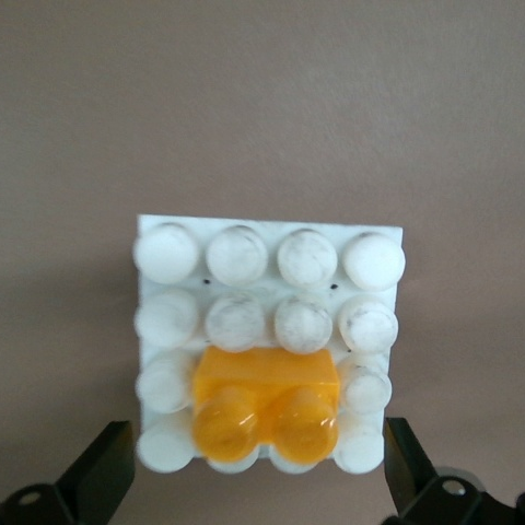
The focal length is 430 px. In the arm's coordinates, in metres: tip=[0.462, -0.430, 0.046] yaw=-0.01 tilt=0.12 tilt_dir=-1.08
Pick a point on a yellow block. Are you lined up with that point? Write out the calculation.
Yellow block: at (264, 404)
Where the gripper would land: (261, 427)
Offset right in the picture ≈ 0.002 m
Offset up in the picture ≈ 0.013 m
Picture right, in the arm's axes = (cos(yaw), sin(yaw)) = (cos(-0.01), sin(-0.01)) = (1.000, -0.010)
Picture up, in the arm's axes = (-sin(yaw), cos(yaw)) = (0.010, 1.000)
Move = offset right × picture right + offset up × picture up = 0.002 × (1.000, -0.010) + 0.013 × (0.010, 1.000) = (0.002, 0.013) m
Goal = tip + move = (0.462, -0.430) + (0.002, 0.013) = (0.464, -0.417) m
Distance to move = √(0.002² + 0.013²) = 0.013 m
Lined up (within 0.02 m)? 0.013 < 0.02, so yes
